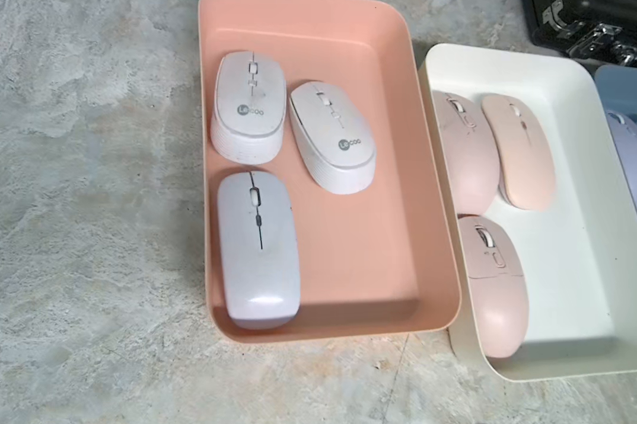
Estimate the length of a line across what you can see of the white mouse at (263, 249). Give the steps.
True size ≈ 5.5 cm
Endpoints: (220, 253), (297, 246)
Size in pixels = √((297 - 220)² + (253 - 246)²) = 77 px
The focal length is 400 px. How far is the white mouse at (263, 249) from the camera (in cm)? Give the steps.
Depth = focal length · true size / size in pixels = 400 · 5.5 / 77 = 28.6 cm
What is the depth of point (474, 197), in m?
0.34
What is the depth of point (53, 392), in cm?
25.4
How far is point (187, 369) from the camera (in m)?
0.28
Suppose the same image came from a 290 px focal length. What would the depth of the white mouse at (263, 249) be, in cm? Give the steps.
Depth = focal length · true size / size in pixels = 290 · 5.5 / 77 = 20.7 cm
